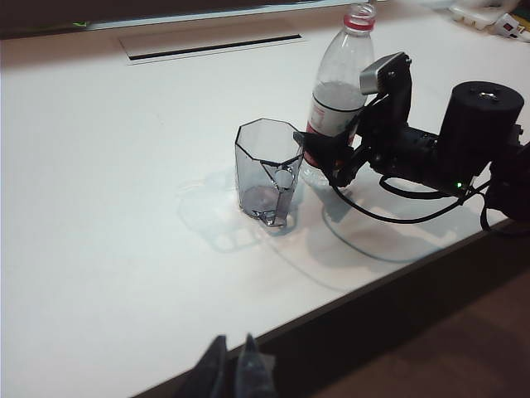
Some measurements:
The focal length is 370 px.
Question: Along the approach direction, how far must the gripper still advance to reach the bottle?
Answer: 0.353 meters

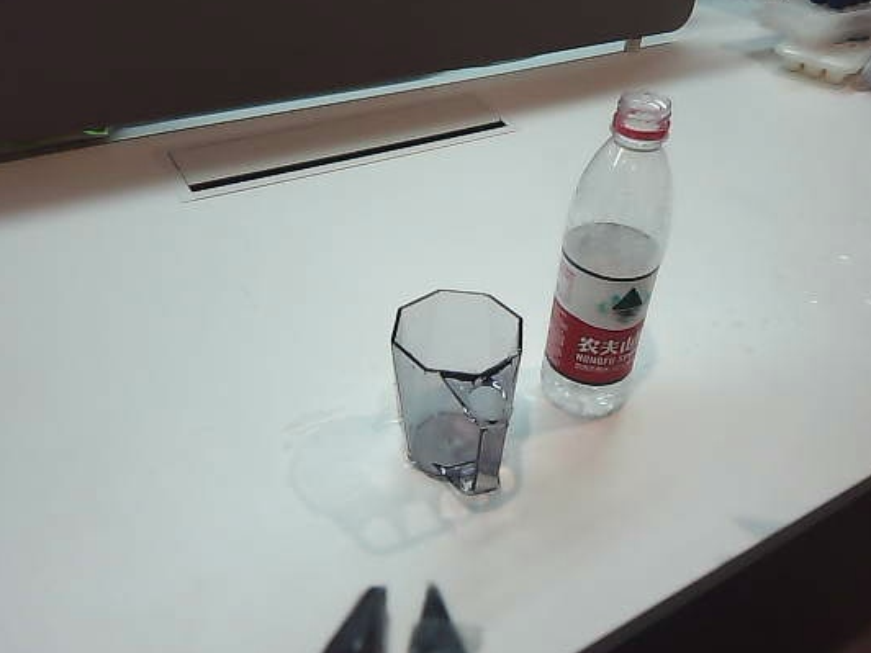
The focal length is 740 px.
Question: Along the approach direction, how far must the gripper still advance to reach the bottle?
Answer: 0.350 meters

